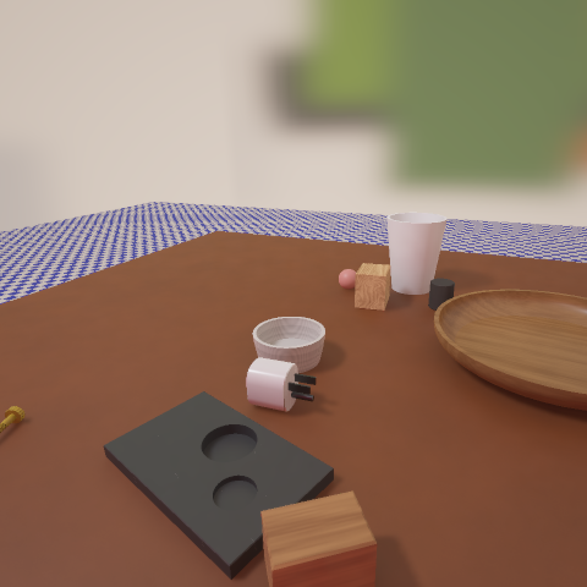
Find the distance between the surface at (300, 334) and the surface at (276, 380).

11.2 centimeters

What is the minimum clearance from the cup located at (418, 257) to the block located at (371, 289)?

2.1 centimeters

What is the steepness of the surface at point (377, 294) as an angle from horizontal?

90 degrees

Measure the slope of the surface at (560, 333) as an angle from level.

0 degrees

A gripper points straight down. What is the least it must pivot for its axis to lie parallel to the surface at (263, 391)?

1 degree

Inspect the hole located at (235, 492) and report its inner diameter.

2.4 centimeters

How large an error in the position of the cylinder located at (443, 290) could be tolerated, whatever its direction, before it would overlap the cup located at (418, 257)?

2.7 centimeters

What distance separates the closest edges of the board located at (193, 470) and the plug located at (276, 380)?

1.4 centimeters

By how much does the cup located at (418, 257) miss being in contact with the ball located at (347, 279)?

4.2 centimeters

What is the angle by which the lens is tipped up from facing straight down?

69 degrees

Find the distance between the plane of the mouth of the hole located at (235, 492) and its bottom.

0.4 centimeters

